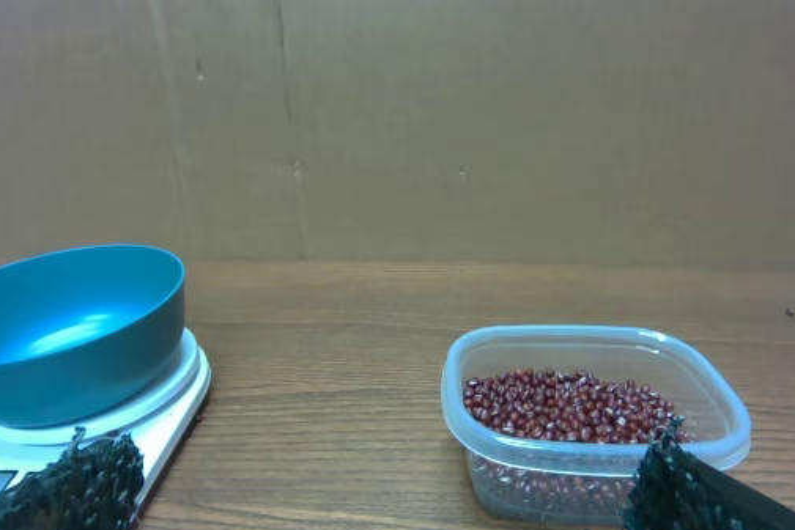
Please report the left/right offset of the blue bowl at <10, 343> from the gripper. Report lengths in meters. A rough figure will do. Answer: Looks like 0.29 m left.
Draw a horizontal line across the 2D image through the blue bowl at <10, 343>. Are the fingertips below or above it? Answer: The fingertips appear below the blue bowl at <10, 343> in the 2D image.
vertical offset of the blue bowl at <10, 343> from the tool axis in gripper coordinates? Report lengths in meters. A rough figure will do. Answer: Move the gripper 0.13 m down.
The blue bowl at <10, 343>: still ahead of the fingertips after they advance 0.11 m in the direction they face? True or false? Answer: true
